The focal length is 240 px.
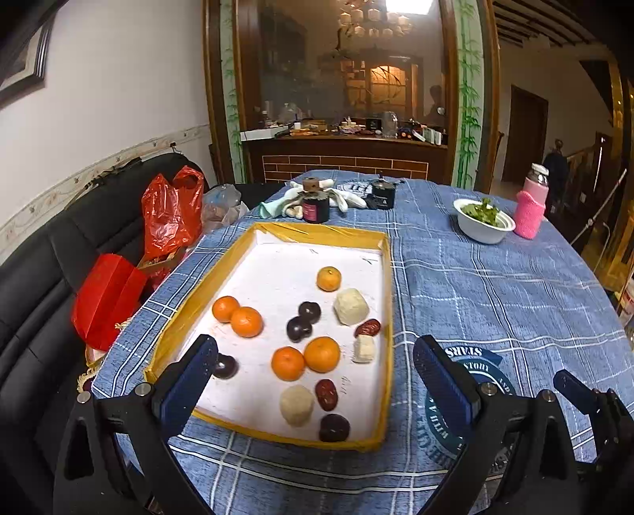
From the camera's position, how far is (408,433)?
155 mm

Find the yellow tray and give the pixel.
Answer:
[386, 285]

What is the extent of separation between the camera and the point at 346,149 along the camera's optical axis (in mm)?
1168

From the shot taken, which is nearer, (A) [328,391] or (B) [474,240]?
(A) [328,391]

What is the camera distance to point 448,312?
0.279 meters

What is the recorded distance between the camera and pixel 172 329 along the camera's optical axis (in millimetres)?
226

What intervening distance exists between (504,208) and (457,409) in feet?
2.432

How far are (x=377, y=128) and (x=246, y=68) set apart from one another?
2.931 ft

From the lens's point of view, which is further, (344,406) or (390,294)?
(390,294)

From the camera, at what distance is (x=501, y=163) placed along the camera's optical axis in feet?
10.486

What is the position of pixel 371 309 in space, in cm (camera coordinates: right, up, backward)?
(6.9, -5.3, -29.5)

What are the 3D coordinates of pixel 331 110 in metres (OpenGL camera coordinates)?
(0.091, 0.938, -1.248)

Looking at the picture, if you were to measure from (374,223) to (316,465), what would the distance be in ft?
1.415

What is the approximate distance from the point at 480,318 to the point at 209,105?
1.733 m

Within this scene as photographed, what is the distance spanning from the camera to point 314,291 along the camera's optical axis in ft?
1.061

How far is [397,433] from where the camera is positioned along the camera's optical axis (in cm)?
15.8

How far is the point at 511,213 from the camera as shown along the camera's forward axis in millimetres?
517

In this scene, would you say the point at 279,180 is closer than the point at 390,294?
No
